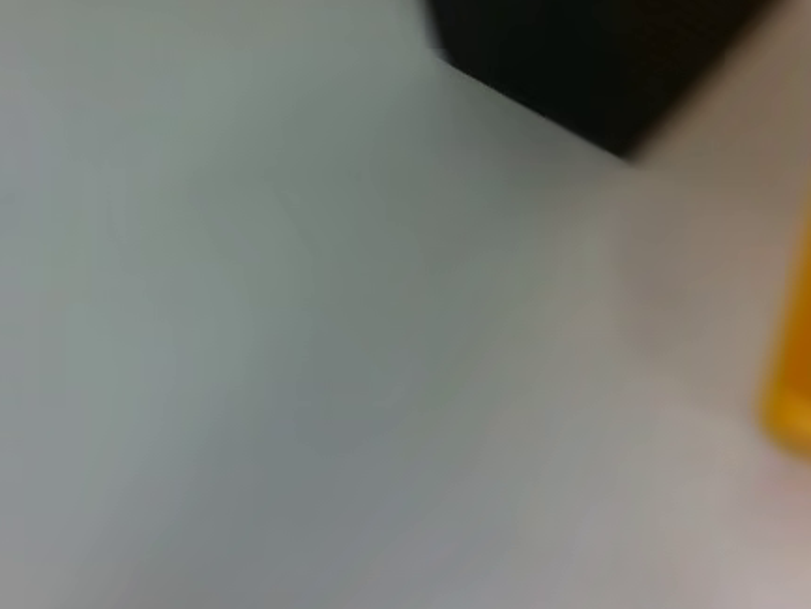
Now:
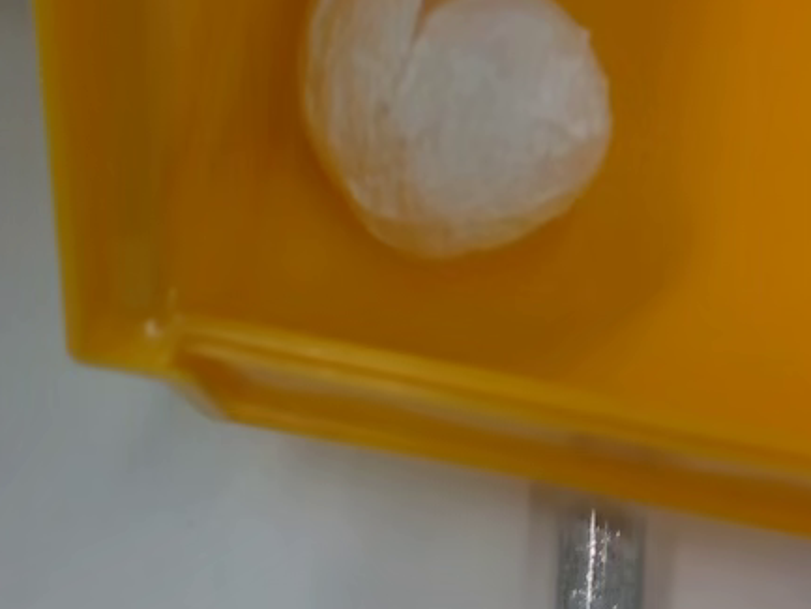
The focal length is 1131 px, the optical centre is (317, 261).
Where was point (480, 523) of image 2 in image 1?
out of view
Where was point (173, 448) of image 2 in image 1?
[770, 515]
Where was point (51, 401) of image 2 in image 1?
[670, 460]
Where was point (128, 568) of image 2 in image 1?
[726, 601]
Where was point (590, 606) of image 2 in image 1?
out of view
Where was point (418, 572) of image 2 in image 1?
out of view
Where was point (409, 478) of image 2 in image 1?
out of view
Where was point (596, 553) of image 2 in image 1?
out of view
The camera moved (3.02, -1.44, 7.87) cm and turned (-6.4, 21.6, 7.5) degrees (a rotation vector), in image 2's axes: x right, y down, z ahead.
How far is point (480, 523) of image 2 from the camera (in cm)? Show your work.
In image 1: out of view, so can't triangulate
Depth ≈ 20.4 cm
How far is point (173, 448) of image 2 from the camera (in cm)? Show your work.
In image 1: (770, 515)
Lens distortion: small
Corrected for the turn = (770, 515) rotated by (6.4, -21.6, -7.5) degrees = (337, 341)
Parallax in x = 337 - 173 = 164 px
Pixels from centre = 337 - 317 = 20 px
Depth = (focal length · move right - pixels from centre · move ahead) / parallax = (1131 · 3.02 - 20 · 7.87) / 164 = (3415.62 - 157.4) / 164 = 3258.22 / 164 = 19.9 cm
